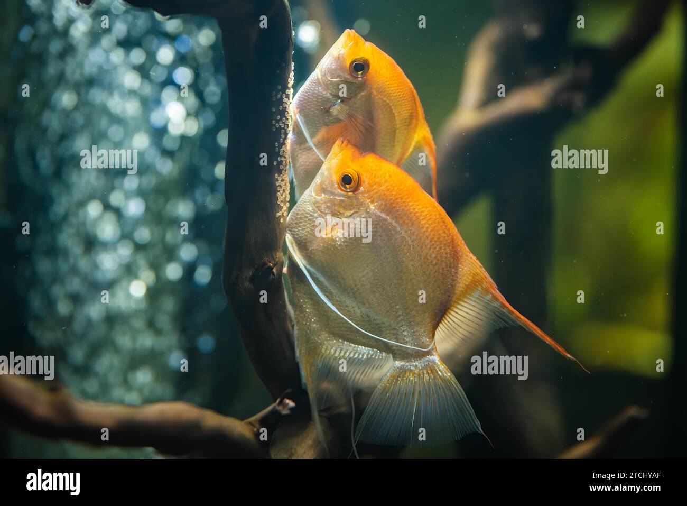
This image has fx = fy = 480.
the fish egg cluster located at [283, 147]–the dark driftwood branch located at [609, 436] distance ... 7.8 in.
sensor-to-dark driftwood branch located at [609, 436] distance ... 8.9 in.
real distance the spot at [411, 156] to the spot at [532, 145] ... 3.6 in.
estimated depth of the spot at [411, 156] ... 6.8 in.
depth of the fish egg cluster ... 6.8 in.
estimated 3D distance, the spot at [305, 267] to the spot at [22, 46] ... 8.4 in.
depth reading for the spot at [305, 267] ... 6.0 in.
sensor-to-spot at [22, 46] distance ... 9.8 in.
